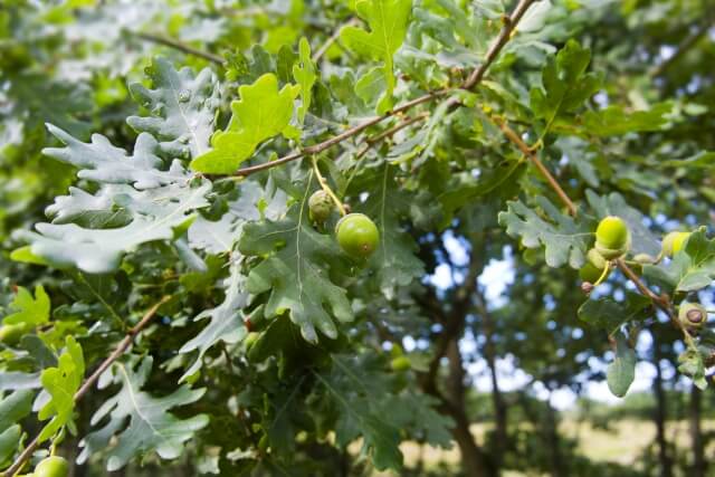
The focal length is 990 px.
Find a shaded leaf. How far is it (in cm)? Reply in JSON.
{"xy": [297, 272], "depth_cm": 41.9}
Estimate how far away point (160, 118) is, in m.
0.442
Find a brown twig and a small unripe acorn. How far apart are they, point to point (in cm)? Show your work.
Brown twig: pixel (339, 136), depth ≈ 43.6 cm
Small unripe acorn: pixel (358, 235), depth ≈ 40.8 cm
Gap across the image ≈ 4.4 cm
Depth gap = 43.6 - 40.8 = 2.8 cm
Total distance = √(gap across the image² + depth gap²) = √(4.4² + 2.8²) = 5.2 cm
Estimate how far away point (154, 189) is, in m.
0.404
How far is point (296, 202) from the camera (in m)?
0.435
